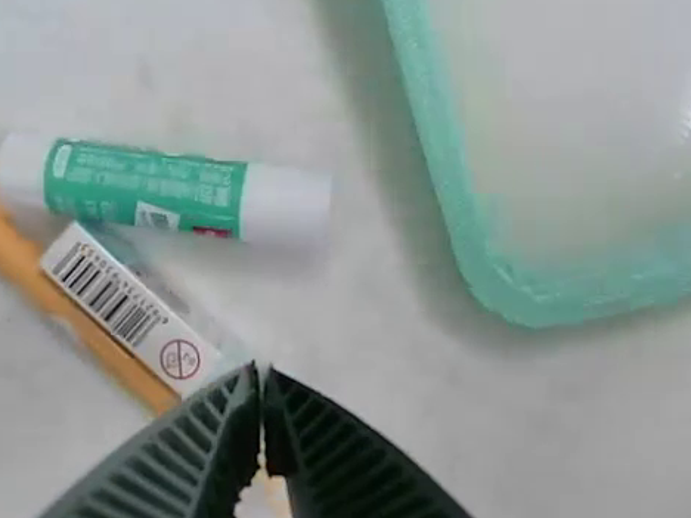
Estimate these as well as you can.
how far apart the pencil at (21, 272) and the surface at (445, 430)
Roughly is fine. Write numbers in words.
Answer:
one hundred twelve millimetres
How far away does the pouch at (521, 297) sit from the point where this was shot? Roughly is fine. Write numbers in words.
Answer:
one hundred sixty-eight millimetres
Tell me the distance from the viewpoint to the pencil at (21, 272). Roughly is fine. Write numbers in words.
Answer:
one hundred fifty-four millimetres
